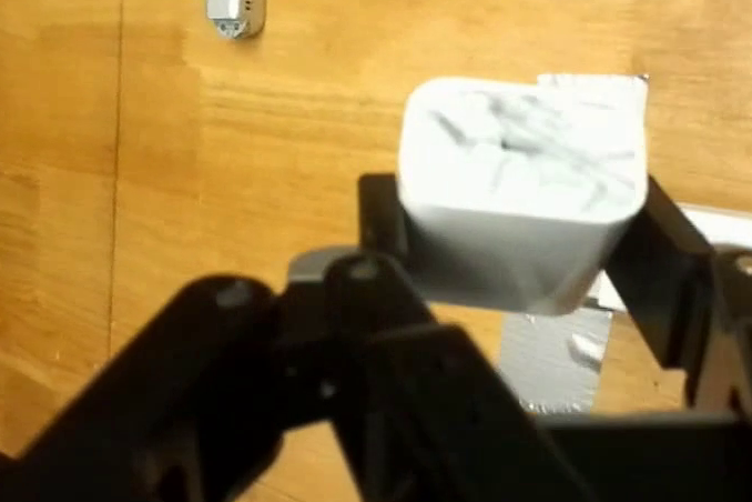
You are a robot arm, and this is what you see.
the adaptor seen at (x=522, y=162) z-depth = 14.6 centimeters.
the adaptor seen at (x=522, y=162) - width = 4.3 centimeters.
